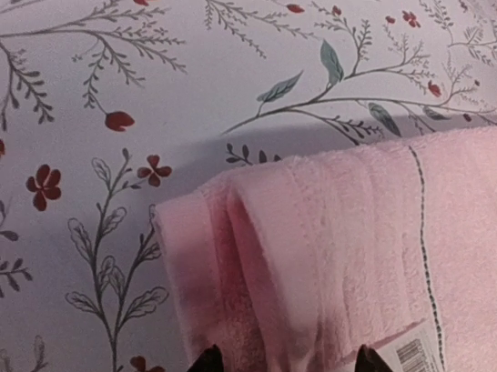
Prompt: In this shot from the gripper camera, is the towel near x=302, y=259 misaligned by more than 50 mm from the direction the gripper points? Return JSON.
Response: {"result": false}

Prompt: The towel near x=302, y=259: which way does the label near x=410, y=354 have to move to get there, right or left? Return JSON.
Response: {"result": "left"}

Prompt: Starting at the towel near x=302, y=259 in the picture, would you move down or up to reach the label near x=410, y=354? Return JSON.
Response: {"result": "down"}

